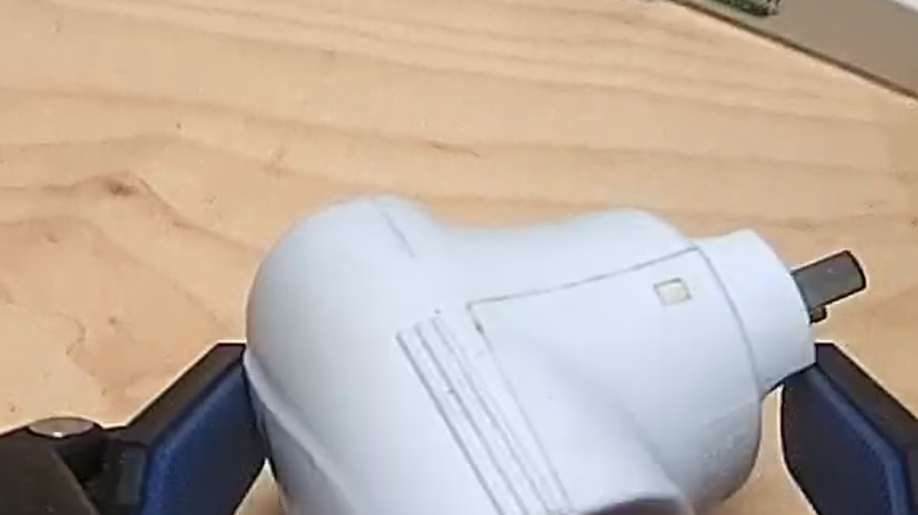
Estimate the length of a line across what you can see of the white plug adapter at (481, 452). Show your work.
Actual size ≈ 5.5 cm
Opposite edges: (267, 441), (752, 466)
Size in the image = √((752 − 267)² + (466 − 441)²) = 486 px
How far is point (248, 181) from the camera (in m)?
0.227
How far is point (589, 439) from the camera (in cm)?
11.2
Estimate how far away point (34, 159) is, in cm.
21.8
